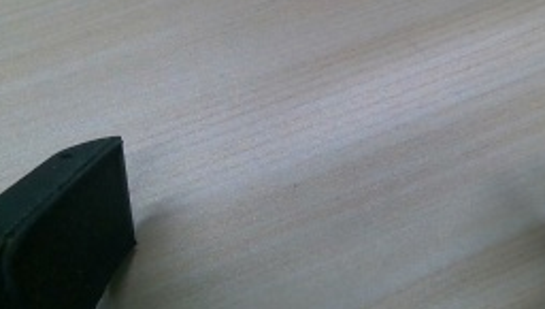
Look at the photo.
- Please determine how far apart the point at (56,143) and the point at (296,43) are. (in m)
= 0.064
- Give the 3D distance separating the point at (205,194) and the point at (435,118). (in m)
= 0.058
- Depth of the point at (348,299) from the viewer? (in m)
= 0.095
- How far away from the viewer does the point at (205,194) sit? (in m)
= 0.106
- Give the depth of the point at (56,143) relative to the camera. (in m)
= 0.114
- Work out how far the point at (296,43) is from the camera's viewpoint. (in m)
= 0.121
